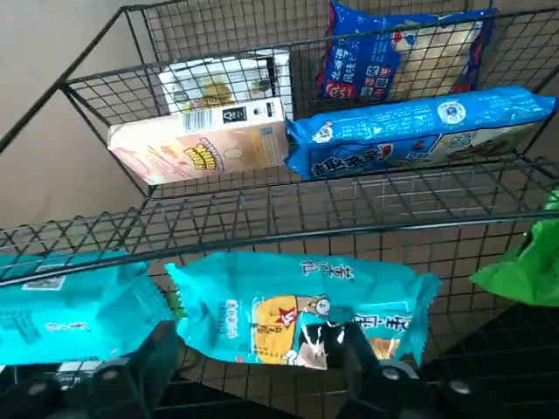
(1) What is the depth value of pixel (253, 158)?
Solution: 32.8 cm
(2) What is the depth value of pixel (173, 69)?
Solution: 40.4 cm
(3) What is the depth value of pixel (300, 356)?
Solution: 14.8 cm
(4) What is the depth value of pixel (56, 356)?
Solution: 15.1 cm
